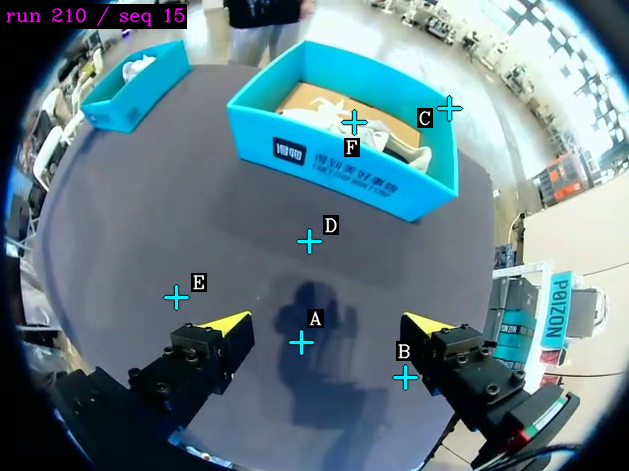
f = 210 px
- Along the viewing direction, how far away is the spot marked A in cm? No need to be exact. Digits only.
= 31
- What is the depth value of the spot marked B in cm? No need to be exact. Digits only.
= 33
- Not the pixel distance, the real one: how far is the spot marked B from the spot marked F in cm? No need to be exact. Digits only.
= 49
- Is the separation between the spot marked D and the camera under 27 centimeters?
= no
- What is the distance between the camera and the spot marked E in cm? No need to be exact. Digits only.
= 28
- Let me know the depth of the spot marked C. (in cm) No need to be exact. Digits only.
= 33
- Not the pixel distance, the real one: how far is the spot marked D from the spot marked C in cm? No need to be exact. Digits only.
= 43
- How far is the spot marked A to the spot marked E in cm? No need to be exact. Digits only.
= 23
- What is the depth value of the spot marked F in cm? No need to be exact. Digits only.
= 31
